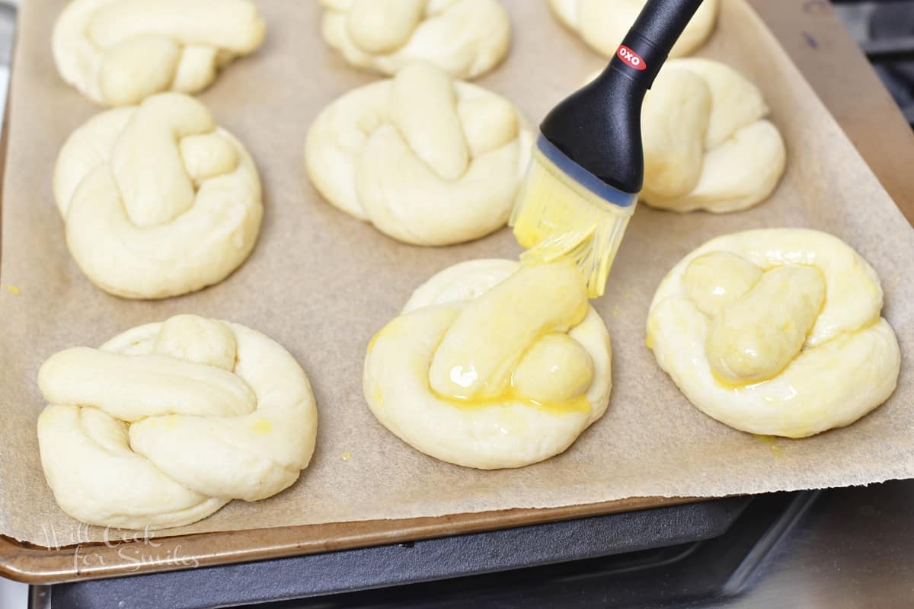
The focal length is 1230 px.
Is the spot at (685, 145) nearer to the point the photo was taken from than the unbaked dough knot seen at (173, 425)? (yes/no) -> no
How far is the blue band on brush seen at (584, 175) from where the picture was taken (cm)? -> 44.1 cm
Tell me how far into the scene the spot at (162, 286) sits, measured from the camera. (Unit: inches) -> 18.8 in
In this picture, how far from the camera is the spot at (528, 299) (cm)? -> 43.6 cm
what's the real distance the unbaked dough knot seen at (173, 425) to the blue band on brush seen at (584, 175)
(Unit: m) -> 0.168 m
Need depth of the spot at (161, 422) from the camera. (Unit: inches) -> 16.2 in
